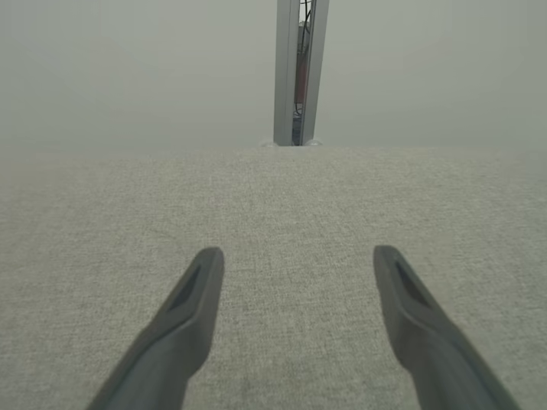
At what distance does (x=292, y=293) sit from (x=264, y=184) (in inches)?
4.21

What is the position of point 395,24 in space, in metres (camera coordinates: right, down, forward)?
(0.172, -0.257, 0.522)

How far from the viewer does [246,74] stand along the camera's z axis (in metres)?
0.540

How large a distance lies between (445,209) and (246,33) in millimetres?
385

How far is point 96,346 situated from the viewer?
6.11 inches

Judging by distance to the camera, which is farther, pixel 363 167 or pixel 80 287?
pixel 363 167

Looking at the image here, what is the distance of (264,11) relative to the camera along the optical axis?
497 mm

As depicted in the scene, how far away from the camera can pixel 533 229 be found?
222 mm

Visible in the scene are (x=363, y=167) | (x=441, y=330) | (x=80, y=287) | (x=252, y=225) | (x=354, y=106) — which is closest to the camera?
(x=441, y=330)

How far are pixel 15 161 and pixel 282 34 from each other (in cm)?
36.2

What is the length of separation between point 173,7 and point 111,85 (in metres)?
0.135

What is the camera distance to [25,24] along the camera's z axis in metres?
0.473

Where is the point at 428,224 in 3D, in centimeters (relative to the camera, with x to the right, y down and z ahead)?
(9.4, 1.2, 22.4)

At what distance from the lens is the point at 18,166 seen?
294 mm

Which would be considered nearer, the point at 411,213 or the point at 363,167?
the point at 411,213

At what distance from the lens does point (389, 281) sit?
0.087m

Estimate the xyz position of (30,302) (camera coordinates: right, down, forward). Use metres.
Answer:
(-0.108, 0.044, 0.174)

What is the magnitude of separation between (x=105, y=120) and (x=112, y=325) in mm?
460

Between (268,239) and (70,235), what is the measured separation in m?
0.109

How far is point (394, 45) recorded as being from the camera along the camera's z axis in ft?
1.770

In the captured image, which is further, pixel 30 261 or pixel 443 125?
pixel 443 125

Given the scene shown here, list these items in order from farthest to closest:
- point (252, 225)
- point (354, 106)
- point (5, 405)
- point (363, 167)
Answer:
point (354, 106), point (363, 167), point (252, 225), point (5, 405)

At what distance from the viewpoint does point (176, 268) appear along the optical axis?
0.192 m
